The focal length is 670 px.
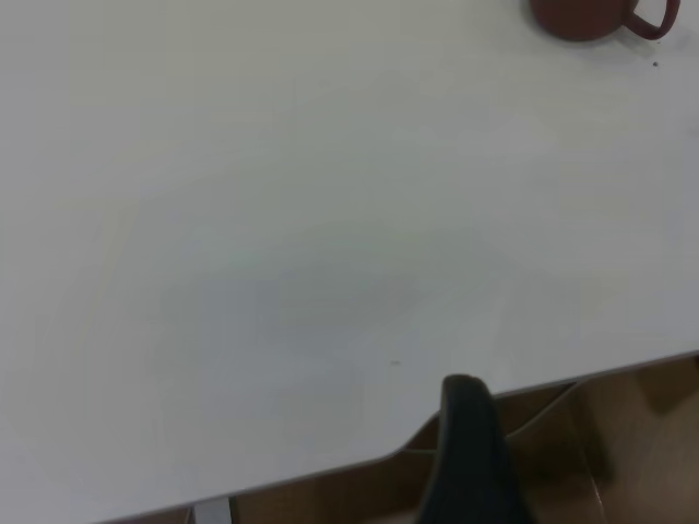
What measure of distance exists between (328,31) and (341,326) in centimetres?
27.9

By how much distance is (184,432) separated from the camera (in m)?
0.46

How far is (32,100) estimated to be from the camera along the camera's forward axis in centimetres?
57.5

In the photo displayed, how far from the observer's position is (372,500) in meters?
1.29

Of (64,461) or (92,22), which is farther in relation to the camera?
(92,22)

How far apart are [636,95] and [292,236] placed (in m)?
0.31

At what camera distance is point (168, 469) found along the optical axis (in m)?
0.45

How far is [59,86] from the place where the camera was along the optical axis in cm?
58.0

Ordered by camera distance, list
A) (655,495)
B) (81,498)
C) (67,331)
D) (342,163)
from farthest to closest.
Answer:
(655,495), (342,163), (67,331), (81,498)

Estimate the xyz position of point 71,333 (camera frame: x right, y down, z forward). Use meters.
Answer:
(-0.207, 0.046, 0.490)

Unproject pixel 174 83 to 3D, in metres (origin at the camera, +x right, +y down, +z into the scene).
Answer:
(-0.157, -0.161, 0.579)

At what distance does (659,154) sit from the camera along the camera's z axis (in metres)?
0.54

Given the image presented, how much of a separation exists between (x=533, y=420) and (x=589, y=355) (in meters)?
1.00

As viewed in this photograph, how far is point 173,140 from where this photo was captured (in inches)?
21.85

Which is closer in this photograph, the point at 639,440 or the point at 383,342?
the point at 383,342

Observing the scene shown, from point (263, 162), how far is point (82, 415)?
23.4 centimetres

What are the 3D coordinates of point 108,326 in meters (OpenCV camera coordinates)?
(-0.181, 0.042, 0.491)

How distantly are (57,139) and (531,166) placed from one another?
388 millimetres

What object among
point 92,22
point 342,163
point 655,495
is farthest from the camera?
point 655,495

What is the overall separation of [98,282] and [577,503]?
115.8cm

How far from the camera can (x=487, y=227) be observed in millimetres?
514

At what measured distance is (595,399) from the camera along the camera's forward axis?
4.759 ft

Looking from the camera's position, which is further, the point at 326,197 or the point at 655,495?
the point at 655,495
